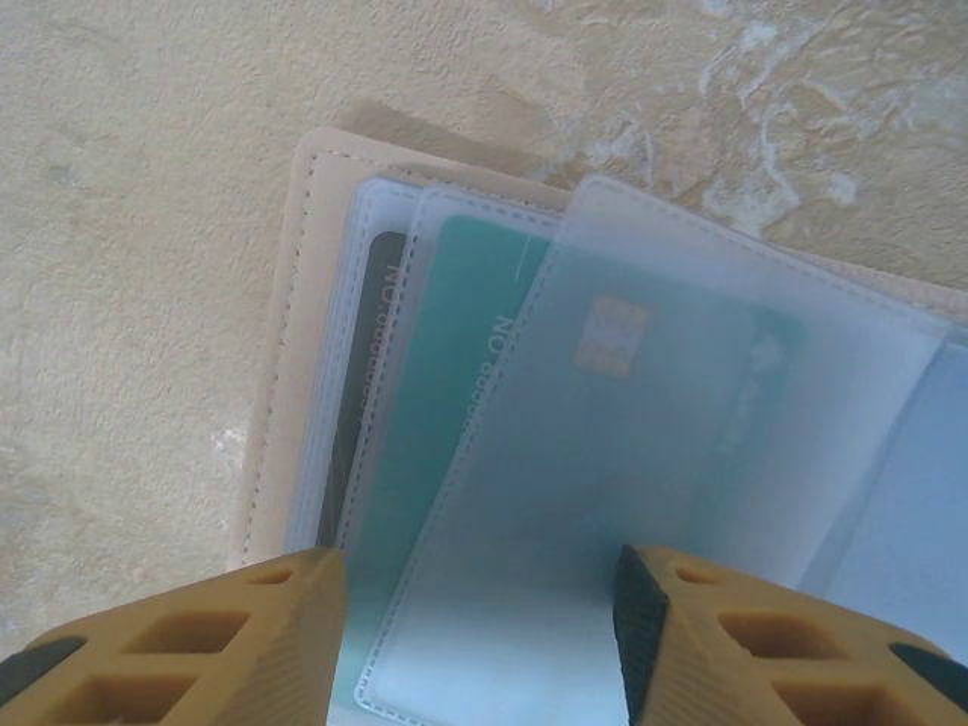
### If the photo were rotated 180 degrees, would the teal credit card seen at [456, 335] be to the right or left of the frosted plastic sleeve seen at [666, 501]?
right

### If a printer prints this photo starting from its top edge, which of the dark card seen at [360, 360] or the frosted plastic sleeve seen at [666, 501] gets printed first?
the dark card

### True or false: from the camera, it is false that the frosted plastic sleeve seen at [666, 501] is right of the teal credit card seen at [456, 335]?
false

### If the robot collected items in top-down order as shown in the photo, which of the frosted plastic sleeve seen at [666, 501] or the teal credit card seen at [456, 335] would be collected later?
the frosted plastic sleeve

